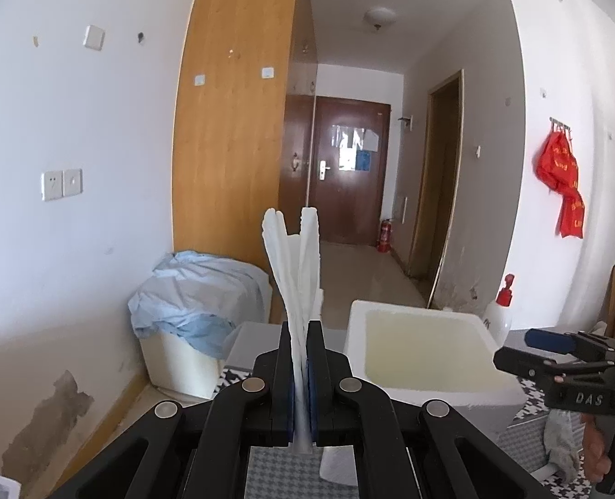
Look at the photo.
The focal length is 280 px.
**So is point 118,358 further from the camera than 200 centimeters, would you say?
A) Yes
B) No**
B

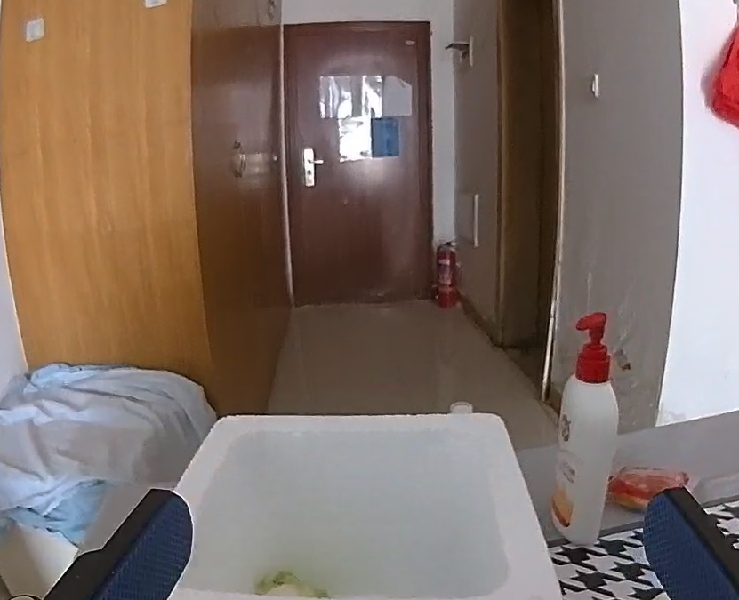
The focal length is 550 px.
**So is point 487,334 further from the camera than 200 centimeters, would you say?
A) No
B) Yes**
B

